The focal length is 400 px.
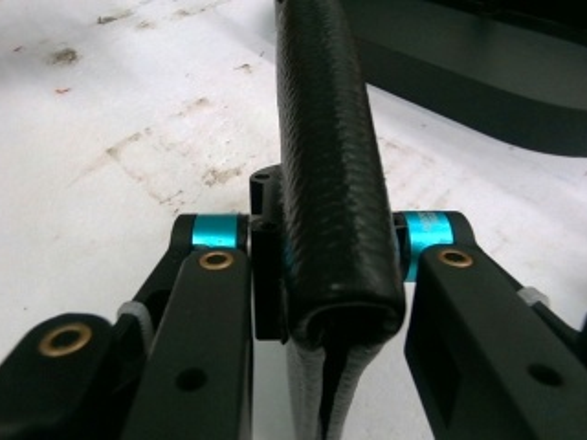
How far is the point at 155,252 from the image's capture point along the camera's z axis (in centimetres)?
19.2

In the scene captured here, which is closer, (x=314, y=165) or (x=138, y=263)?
(x=314, y=165)

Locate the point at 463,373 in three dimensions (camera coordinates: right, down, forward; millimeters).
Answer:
(26, 23, 61)

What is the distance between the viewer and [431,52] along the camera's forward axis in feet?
0.963

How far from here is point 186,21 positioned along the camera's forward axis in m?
0.353

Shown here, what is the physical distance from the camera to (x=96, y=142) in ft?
0.816

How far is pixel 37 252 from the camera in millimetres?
195

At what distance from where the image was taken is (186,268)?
75 millimetres

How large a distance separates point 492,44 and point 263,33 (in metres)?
0.176

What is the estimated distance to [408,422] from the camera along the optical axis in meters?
0.140

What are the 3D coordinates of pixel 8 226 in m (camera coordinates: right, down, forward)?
(-0.153, 0.003, 0.207)

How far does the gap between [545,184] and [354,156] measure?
172mm

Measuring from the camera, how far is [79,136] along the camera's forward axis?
0.830 ft

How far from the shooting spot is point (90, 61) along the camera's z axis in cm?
31.6

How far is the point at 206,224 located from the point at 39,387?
0.051 m

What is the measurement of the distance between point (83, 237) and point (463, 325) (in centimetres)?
19.2

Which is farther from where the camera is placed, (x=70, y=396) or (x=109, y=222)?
(x=109, y=222)

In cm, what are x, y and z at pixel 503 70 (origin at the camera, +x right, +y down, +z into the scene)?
(14.1, -10.1, 27.2)

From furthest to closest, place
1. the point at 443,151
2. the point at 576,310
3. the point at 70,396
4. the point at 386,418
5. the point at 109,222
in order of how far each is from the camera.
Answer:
the point at 443,151 > the point at 109,222 > the point at 576,310 > the point at 386,418 > the point at 70,396

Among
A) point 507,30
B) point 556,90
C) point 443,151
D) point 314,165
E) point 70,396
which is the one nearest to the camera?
point 70,396

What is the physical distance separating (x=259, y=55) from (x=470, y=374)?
29.4 centimetres

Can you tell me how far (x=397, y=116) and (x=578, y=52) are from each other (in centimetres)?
14.7

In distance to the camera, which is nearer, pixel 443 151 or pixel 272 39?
pixel 443 151
